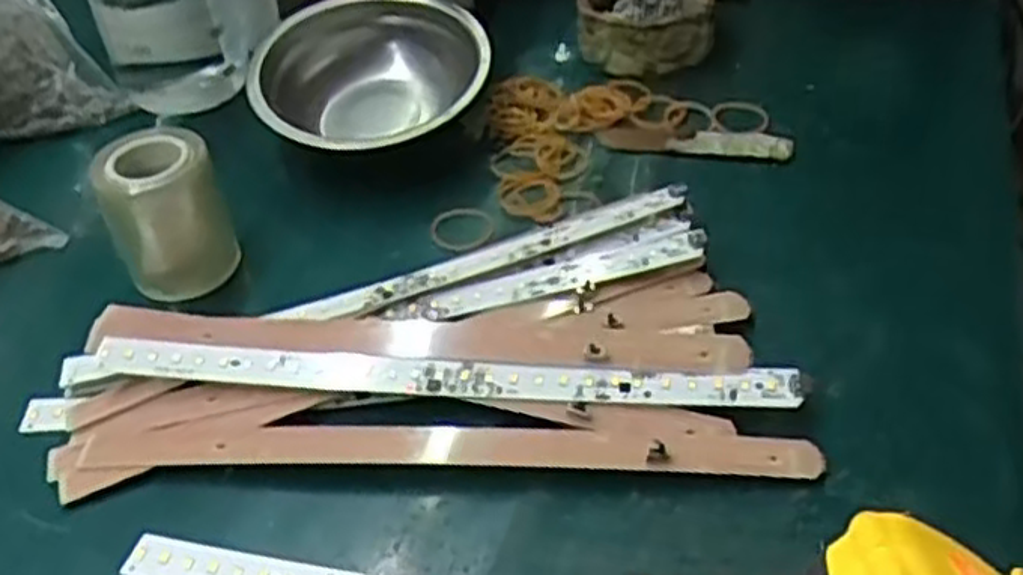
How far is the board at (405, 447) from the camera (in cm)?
37.6
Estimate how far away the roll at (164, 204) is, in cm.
45.3
